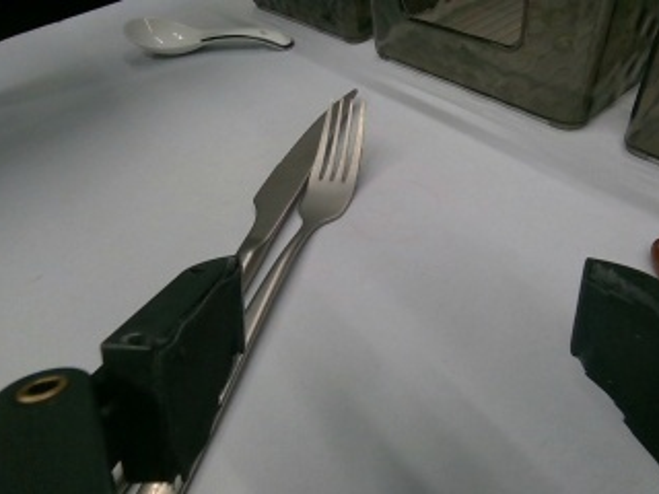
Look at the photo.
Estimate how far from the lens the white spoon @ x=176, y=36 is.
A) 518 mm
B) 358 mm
B
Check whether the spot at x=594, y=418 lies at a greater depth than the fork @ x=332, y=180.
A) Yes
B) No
B
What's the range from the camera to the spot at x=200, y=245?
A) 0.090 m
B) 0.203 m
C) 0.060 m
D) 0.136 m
B
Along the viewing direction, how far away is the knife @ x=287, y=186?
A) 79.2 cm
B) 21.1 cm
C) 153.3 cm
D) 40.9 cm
B
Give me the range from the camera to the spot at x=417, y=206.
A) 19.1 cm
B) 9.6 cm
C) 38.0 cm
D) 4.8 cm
A
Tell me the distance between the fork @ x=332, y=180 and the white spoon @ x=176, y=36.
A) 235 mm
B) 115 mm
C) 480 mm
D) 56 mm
A
